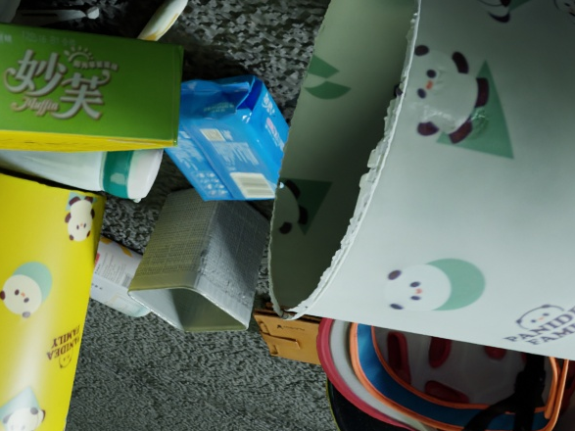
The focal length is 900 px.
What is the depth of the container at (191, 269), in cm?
84.8
